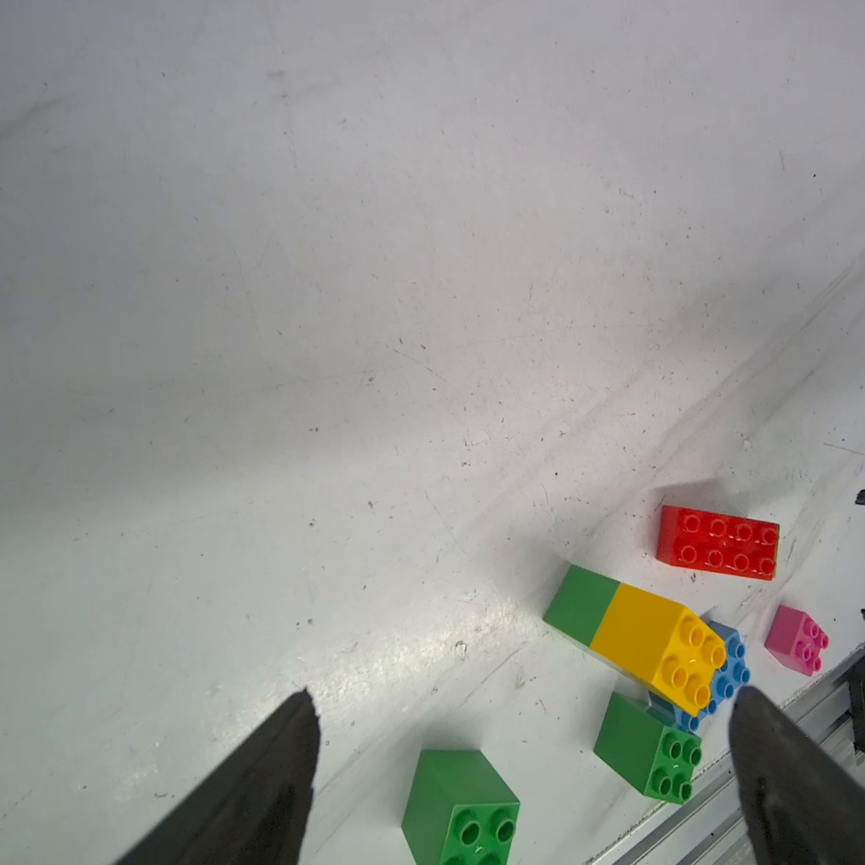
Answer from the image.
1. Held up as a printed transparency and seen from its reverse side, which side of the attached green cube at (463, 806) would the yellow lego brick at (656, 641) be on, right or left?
left
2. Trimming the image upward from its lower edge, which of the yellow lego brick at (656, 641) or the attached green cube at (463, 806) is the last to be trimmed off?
the yellow lego brick
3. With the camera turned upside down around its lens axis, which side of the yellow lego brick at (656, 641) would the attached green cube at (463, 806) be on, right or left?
right
